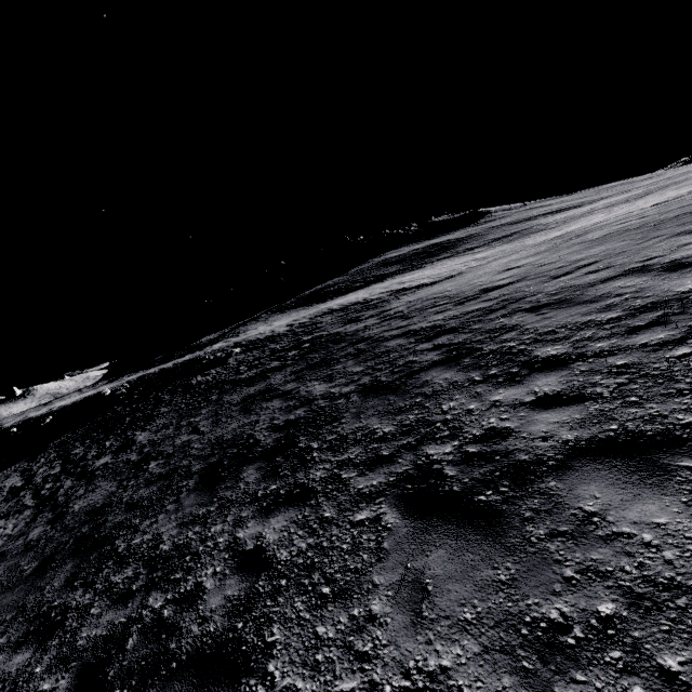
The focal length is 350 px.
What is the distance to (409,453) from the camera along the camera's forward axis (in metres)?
4.72

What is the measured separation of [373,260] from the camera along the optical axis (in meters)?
64.1

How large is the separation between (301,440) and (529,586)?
5137mm

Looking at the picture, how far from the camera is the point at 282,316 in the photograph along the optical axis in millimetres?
41969

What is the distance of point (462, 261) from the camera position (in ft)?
98.3

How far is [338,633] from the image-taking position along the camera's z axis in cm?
282

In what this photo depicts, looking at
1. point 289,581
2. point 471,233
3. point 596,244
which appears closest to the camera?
point 289,581

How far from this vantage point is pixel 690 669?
67.1 inches

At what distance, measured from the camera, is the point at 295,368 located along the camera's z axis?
46.4 ft

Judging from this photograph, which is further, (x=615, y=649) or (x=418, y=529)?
(x=418, y=529)

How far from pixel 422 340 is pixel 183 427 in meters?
10.2

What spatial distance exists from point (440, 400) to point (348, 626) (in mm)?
3567

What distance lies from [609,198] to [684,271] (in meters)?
46.9

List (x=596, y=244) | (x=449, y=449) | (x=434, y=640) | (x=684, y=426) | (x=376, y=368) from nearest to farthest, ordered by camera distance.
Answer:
(x=434, y=640), (x=684, y=426), (x=449, y=449), (x=376, y=368), (x=596, y=244)

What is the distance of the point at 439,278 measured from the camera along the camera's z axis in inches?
925

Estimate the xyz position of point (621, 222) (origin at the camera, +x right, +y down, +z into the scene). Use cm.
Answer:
(1153, -519, 1449)

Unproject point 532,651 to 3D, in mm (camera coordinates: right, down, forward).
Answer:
(1123, 1840, 2084)

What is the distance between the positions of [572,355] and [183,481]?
840 cm

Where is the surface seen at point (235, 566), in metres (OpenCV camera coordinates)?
(-1.39, 2.76, 4.34)

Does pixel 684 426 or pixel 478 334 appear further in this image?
pixel 478 334

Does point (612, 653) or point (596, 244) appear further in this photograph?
point (596, 244)

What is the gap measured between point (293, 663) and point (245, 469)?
4.58m

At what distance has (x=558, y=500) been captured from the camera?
115 inches
